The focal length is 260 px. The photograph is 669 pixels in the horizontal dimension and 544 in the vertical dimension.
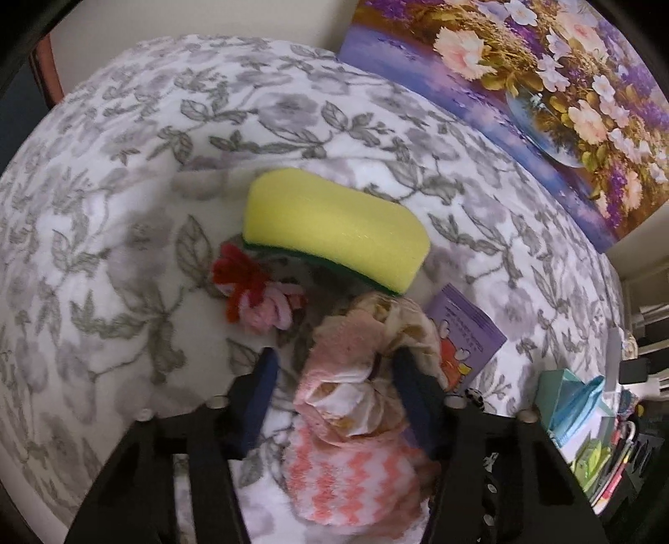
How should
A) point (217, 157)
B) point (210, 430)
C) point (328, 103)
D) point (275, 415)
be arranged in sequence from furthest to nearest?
point (328, 103)
point (217, 157)
point (275, 415)
point (210, 430)

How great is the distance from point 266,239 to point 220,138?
0.14 metres

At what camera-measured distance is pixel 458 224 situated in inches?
8.02

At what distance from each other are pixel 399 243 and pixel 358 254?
0.068 ft

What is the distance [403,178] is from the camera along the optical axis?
193 mm

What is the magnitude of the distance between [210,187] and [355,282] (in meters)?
0.12

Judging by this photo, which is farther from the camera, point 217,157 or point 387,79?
point 387,79

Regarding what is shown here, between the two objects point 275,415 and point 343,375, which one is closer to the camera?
point 343,375

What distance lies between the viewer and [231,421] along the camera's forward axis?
0.07 metres

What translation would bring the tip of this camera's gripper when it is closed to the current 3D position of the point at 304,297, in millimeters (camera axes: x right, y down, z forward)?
(-16, -29, 14)

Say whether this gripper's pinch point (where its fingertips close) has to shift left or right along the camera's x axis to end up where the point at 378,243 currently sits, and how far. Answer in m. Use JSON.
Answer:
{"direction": "right", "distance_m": 0.021}

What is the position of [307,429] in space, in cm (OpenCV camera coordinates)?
(-1.5, 7.9, 12.8)

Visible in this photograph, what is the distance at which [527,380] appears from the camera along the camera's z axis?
0.587 ft

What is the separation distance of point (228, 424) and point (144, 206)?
17.2 cm

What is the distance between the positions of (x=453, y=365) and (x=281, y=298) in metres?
0.10

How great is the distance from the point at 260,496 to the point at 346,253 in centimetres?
15.4

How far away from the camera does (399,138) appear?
8.72 inches

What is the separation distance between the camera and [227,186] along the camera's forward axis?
0.16 meters

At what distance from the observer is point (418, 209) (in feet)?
0.65

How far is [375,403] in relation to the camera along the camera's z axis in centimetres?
10.6

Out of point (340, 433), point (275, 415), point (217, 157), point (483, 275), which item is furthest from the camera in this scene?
point (483, 275)

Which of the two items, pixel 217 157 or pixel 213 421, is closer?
pixel 213 421

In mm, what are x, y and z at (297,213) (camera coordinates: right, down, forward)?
(-16, -33, 111)

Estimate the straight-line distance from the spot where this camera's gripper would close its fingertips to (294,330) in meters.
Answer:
0.03

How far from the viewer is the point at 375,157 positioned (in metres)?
0.20

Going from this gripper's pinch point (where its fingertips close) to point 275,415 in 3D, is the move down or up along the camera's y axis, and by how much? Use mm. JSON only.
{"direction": "down", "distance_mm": 40}

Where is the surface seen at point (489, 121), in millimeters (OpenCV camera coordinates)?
(215, -229, 250)
